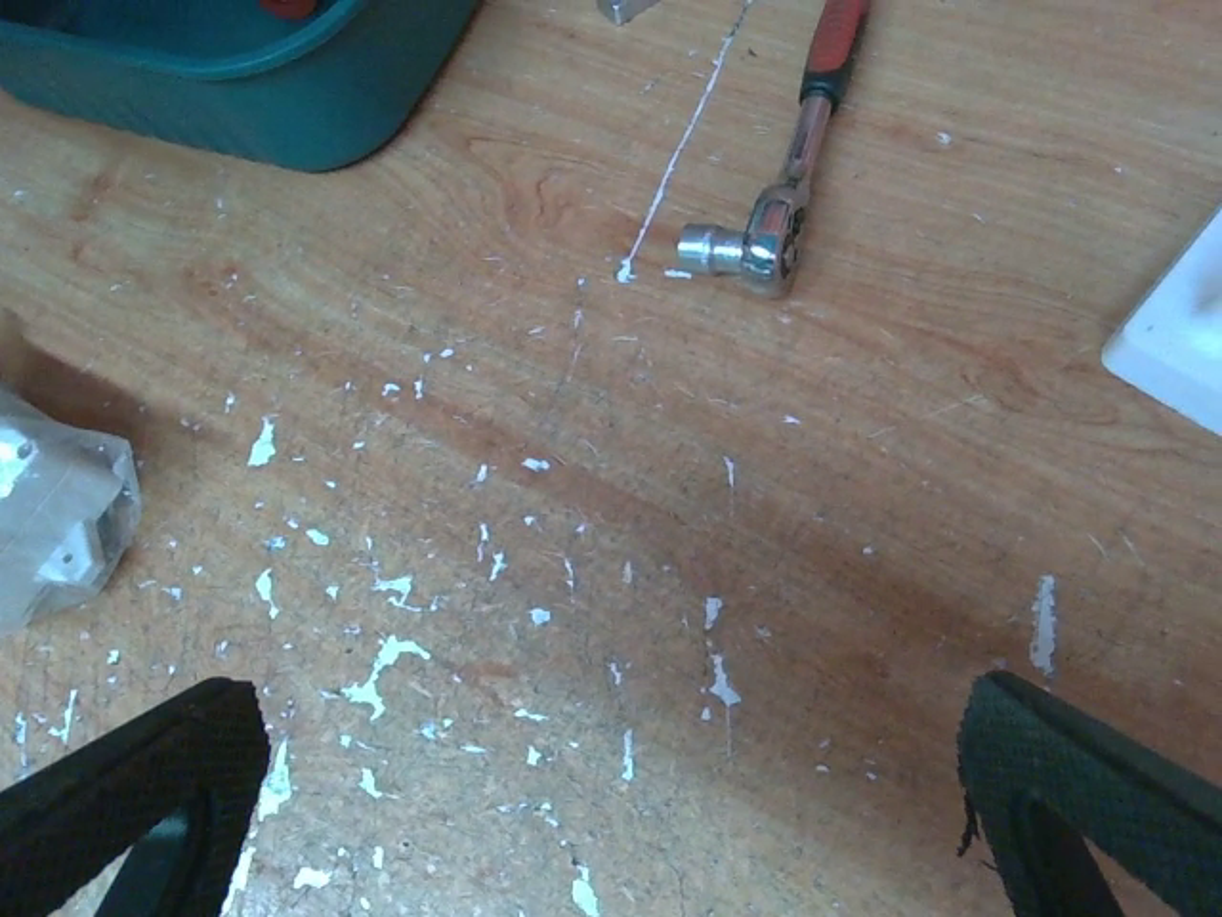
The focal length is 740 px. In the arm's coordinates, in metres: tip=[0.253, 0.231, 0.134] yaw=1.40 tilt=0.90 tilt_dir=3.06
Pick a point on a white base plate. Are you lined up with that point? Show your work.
White base plate: at (1165, 352)
Spot straight below the gripper: (670, 752)
Offset right in the image ≈ 0.146 m
Offset up in the image ≈ 0.104 m
Image right, in the arm's axes = (cos(yaw), sin(yaw)) = (cos(1.40), sin(1.40)) = (0.170, 0.985)
Image up, in the arm's axes = (-sin(yaw), cos(yaw)) = (-0.985, 0.170)
Move = offset right · image right + offset up · image up = 0.146 · (0.170, 0.985) + 0.104 · (-0.985, 0.170) = (-0.078, 0.161) m
New position = tip + move = (0.253, 0.231) + (-0.078, 0.161) = (0.175, 0.392) m
Length of the move = √((-0.078)² + 0.161²) = 0.179 m
Lined up (within 0.02 m)? 0.179 ≥ 0.02, so no
